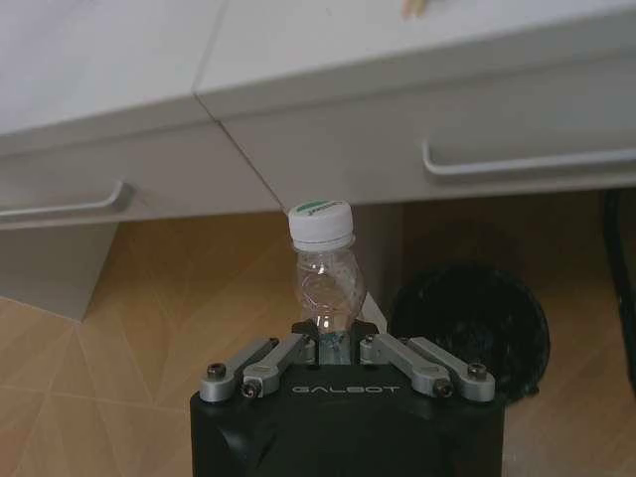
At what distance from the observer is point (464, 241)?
0.943 m

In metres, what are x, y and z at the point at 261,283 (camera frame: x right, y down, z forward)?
(-0.142, 0.117, 1.079)

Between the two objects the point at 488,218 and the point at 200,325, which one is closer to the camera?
the point at 488,218

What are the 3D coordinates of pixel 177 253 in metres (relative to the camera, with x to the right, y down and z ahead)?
(-0.434, 0.040, 1.243)

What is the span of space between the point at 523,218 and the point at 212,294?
0.843 meters

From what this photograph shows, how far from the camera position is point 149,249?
4.236 feet

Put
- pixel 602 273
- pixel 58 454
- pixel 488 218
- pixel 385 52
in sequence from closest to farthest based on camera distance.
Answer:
1. pixel 385 52
2. pixel 602 273
3. pixel 488 218
4. pixel 58 454

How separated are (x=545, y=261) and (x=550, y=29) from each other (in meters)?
0.781

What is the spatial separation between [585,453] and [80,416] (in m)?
1.218

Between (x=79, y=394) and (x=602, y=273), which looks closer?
(x=602, y=273)

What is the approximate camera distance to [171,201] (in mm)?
455

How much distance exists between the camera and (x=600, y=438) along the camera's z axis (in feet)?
2.286

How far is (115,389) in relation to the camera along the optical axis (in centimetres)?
109.4

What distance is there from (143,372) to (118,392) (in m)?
0.091

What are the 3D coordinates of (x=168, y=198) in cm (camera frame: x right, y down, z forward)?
(-16.8, -5.0, 45.3)

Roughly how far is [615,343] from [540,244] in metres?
0.242

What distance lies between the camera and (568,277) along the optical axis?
824 mm

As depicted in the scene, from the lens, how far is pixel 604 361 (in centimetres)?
74.1

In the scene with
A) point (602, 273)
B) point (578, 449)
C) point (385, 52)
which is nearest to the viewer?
point (385, 52)

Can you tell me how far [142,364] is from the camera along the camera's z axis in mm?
1098

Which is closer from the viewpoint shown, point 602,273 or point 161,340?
point 602,273

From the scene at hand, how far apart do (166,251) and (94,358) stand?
1.242ft

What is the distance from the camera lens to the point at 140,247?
130.9cm
